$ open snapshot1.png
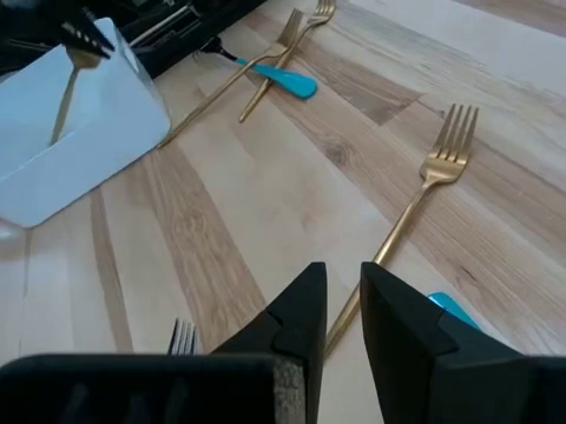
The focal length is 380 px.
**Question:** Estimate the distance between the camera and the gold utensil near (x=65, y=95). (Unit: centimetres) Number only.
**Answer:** 42.8

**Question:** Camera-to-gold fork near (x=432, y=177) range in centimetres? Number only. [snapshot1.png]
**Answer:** 22.5

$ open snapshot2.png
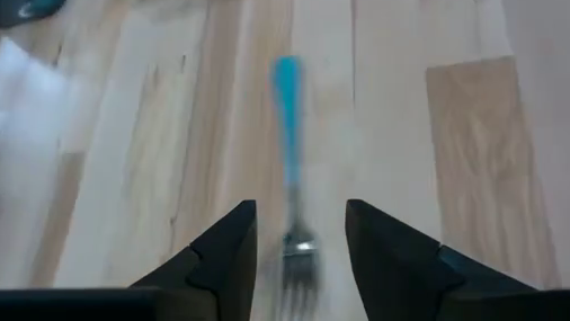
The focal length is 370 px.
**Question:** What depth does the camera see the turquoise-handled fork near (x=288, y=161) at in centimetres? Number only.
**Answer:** 23.1

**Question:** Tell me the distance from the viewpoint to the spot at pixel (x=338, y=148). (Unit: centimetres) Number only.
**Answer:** 22.3

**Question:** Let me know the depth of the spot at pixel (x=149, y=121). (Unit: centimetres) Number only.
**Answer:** 28.4

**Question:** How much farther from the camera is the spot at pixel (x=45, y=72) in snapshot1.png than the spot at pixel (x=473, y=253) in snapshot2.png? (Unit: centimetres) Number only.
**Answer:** 23.0

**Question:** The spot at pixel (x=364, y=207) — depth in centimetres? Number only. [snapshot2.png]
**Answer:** 10.0

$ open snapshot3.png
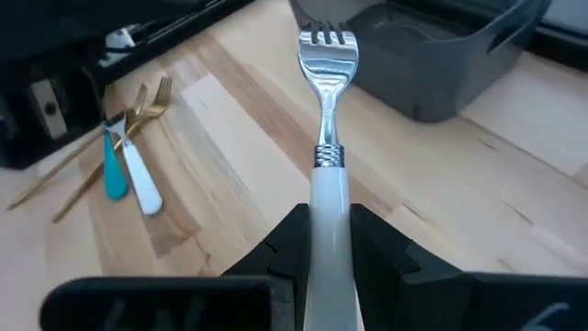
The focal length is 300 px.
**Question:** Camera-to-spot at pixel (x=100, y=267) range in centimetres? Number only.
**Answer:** 23.7

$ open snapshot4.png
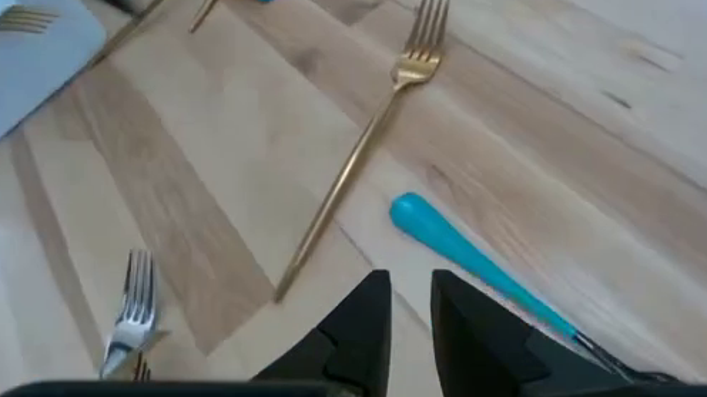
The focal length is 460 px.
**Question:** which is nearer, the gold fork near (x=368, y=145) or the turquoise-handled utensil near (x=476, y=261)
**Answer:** turquoise-handled utensil

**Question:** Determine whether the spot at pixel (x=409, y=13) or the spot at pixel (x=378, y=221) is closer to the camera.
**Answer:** spot at pixel (x=378, y=221)

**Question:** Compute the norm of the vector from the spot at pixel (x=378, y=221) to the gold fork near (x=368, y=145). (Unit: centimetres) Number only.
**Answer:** 4.6

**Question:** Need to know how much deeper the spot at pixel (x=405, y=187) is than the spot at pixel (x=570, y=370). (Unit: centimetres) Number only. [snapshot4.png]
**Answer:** 16.8

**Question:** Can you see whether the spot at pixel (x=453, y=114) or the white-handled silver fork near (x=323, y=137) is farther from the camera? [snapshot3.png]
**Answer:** spot at pixel (x=453, y=114)

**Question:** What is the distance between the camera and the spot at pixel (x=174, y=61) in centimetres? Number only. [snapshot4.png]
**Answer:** 33.9

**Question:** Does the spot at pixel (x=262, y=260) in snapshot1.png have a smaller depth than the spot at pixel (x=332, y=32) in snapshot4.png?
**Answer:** Yes

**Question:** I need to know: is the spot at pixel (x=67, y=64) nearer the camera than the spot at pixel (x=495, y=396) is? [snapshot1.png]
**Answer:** No

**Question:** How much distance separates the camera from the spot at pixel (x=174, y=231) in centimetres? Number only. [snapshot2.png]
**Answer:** 24.1

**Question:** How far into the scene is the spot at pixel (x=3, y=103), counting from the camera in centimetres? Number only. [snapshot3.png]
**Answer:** 13.8

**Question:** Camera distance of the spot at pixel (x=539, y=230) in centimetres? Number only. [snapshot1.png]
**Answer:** 18.3

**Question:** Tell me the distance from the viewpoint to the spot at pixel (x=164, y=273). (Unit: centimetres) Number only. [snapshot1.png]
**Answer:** 27.5

